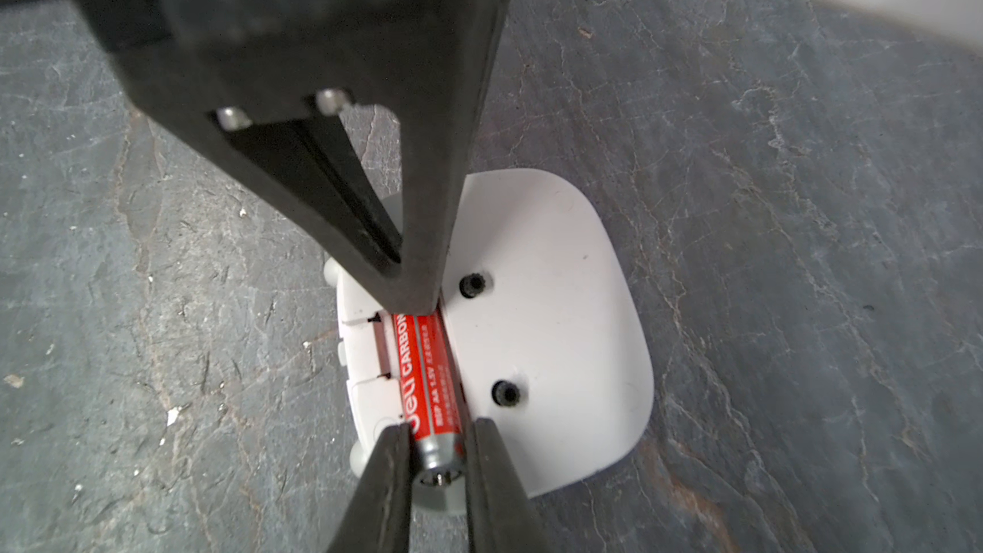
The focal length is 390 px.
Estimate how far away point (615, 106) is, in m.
0.193
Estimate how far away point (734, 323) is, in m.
0.163
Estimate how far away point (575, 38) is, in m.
0.205
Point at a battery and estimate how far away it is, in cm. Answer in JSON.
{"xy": [429, 397], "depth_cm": 10.6}
